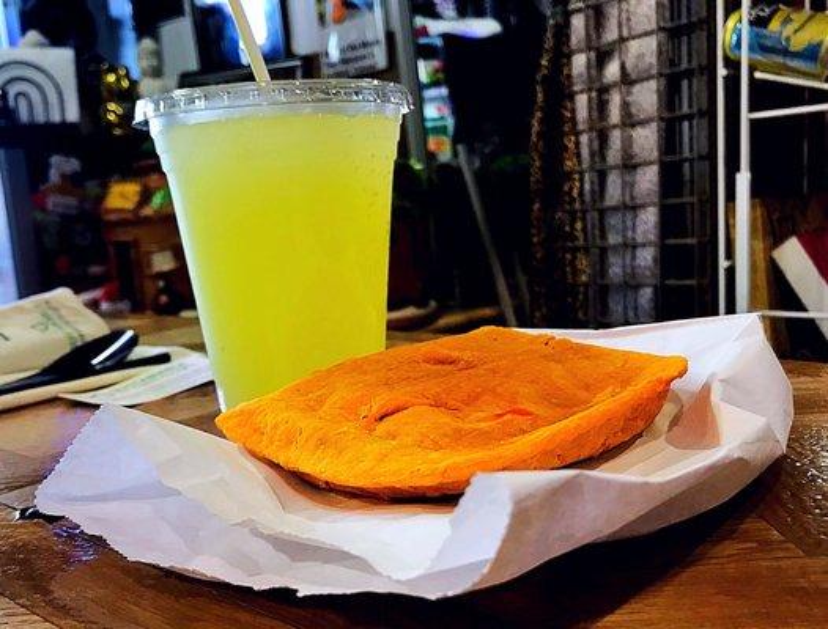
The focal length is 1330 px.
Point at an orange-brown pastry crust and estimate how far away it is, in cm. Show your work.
Location: (454, 412)
Edge pixels: (230, 437), (683, 371)
Apparent size = √((683 - 230)² + (437 - 371)²) = 458 px
Real size ≈ 14.5 cm
Distance from the camera = focal length · real size / apparent size = 1330 · 14.5 / 458 = 42.1 cm
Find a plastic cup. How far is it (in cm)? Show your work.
Location: (280, 219)
Edge pixels: (277, 84), (287, 382)
Apparent size = √((287 - 277)² + (382 - 84)²) = 298 px
Real size ≈ 11.6 cm
Distance from the camera = focal length · real size / apparent size = 1330 · 11.6 / 298 = 51.8 cm
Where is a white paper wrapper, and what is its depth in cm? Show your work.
Location: (427, 543)
Edge pixels: (49, 511), (786, 436)
Apparent size = √((786 - 49)² + (511 - 436)²) = 741 px
Real size ≈ 22.0 cm
Distance from the camera = focal length · real size / apparent size = 1330 · 22.0 / 741 = 39.5 cm
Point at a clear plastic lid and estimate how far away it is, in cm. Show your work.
Location: (273, 98)
Edge pixels: (137, 104), (405, 88)
Apparent size = √((405 - 137)² + (104 - 88)²) = 268 px
Real size ≈ 10.1 cm
Distance from the camera = focal length · real size / apparent size = 1330 · 10.1 / 268 = 50.1 cm
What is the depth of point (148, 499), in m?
0.41
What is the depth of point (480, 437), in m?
0.40
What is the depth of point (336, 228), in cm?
51.9
